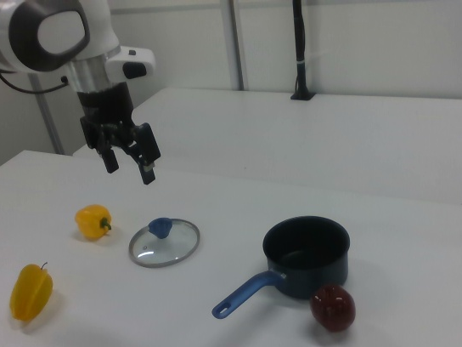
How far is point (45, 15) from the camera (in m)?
0.62
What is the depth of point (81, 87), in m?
0.74
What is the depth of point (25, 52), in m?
0.63
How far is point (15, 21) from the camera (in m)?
0.61
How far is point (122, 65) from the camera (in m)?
0.74
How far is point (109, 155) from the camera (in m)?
0.88
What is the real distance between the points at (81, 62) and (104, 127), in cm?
12.9
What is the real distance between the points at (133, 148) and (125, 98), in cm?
7.9
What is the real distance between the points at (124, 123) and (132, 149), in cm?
4.3
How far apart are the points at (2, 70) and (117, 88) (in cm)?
16.0
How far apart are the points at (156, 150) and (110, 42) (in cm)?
17.3
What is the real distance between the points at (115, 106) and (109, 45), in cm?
8.9
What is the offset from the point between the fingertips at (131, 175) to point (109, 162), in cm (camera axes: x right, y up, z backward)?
-4.0, 2.4, -1.1
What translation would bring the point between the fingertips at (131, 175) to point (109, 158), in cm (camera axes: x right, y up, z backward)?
-3.8, 3.0, -1.1
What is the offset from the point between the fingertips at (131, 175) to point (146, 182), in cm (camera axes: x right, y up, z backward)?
3.2, -1.3, 3.8
